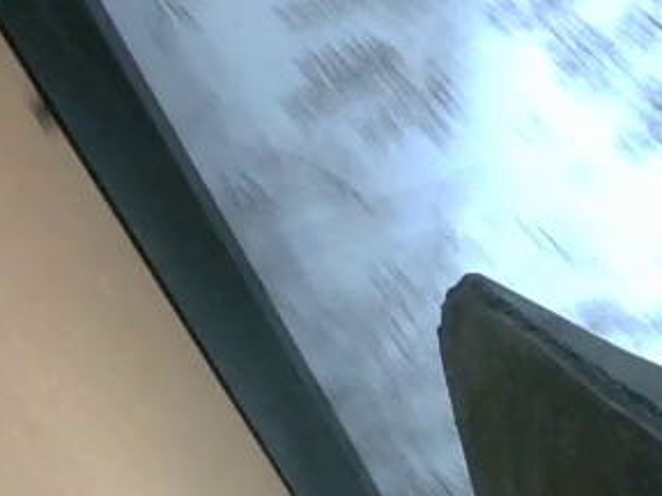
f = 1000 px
<question>Need depth of point (93,318) from the camera. Use centimeters. Answer in JSON.</question>
<answer>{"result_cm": 22.3}</answer>
<question>Report the depth value at point (366,412). Use centimeters. Answer in JSON.</question>
<answer>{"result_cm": 25.0}</answer>
<question>Which is nearer to us in this shot, point (562,373) or point (219,345)? Answer in JSON.</question>
<answer>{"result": "point (562,373)"}</answer>
<question>how far away is point (102,65) from the camera in this shot
Use centimeters. Answer in JSON.</question>
<answer>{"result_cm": 19.0}</answer>
<question>Work out how far point (550,336) is from the camera's viewpoint. Use centimeters. Answer in JSON.</question>
<answer>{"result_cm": 12.0}</answer>
<question>I'd like to know the distance between point (77,10) and point (102,65). Use centimeters. Answer in JSON.</question>
<answer>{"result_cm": 1.2}</answer>
